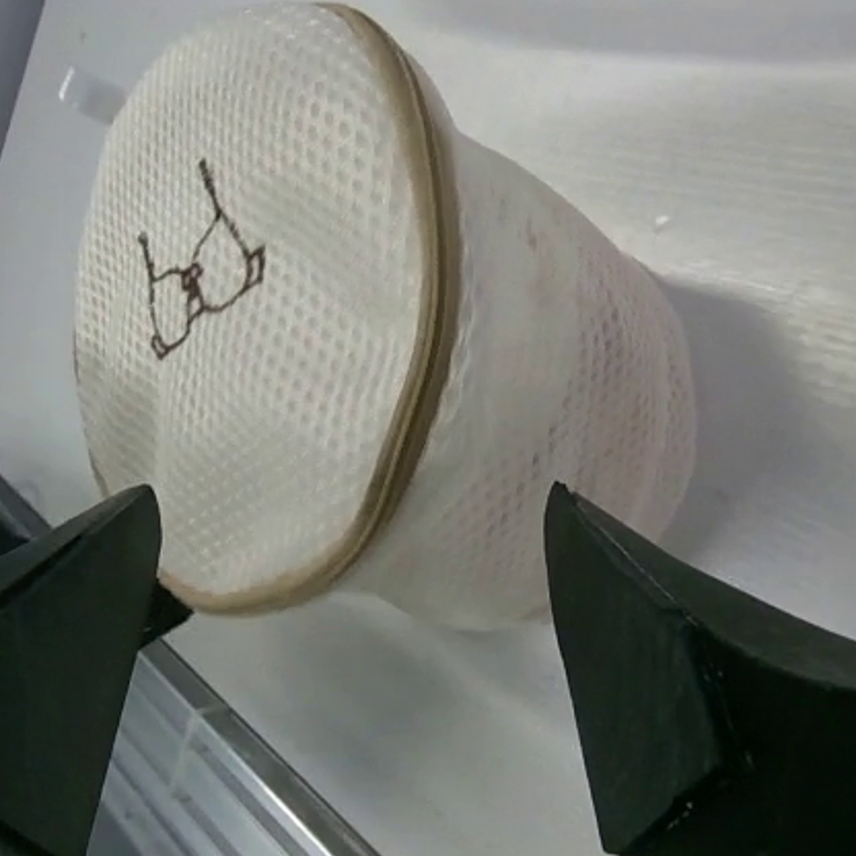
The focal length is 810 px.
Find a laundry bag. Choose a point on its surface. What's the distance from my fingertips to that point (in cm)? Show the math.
Where the fingertips would meet: pixel (347, 507), depth ≈ 14.9 cm
Laundry bag: pixel (357, 334), depth ≈ 16.9 cm
Forward = object depth - fingertip depth = 16.9 - 14.9 = 2.0 cm
Right of the fingertips ≈ 0.1 cm
Down from the fingertips ≈ -3.4 cm
Straight-line distance = √(forward² + right² + down²) = √(2.0² + 0.1² + (-3.4)²) = 3.9 cm
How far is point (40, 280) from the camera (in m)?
0.616
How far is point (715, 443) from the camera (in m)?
0.271
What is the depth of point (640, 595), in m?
0.095
